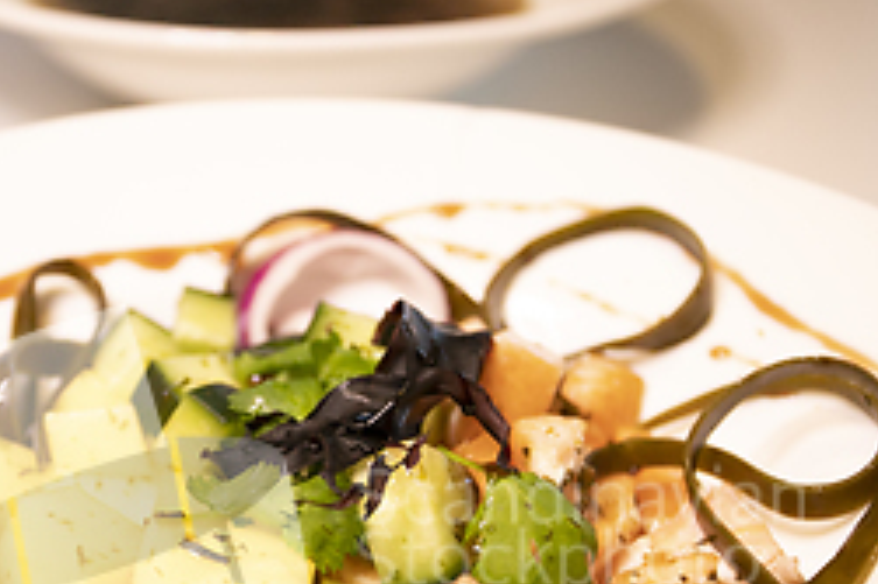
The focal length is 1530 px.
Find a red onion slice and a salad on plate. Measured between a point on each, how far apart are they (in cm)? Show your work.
Red onion slice: at (337, 285), depth ≈ 32.0 cm
Salad on plate: at (358, 575), depth ≈ 27.0 cm
Difference across the image ≈ 5.8 cm
Depth difference = 32.0 − 27.0 = 5.0 cm
Straight-line distance = √(difference across the image² + depth difference²) = √(5.8² + 5.0²) = 7.7 cm
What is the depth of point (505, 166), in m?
0.335
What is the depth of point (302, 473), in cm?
27.4
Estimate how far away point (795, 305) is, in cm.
30.0
